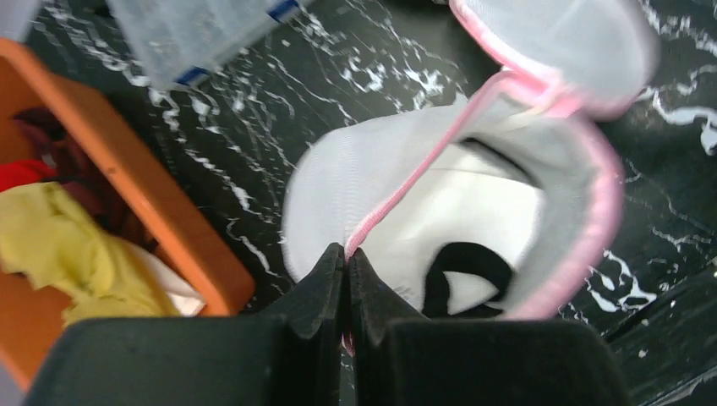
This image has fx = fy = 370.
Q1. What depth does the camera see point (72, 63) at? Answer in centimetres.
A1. 44.6

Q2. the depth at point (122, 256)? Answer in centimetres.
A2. 36.8

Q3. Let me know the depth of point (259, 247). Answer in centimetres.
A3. 41.2

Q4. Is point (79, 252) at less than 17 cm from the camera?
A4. nope

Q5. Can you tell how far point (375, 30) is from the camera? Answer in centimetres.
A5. 34.4

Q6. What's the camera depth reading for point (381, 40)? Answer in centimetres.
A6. 34.5

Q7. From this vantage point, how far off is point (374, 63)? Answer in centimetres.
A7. 35.0

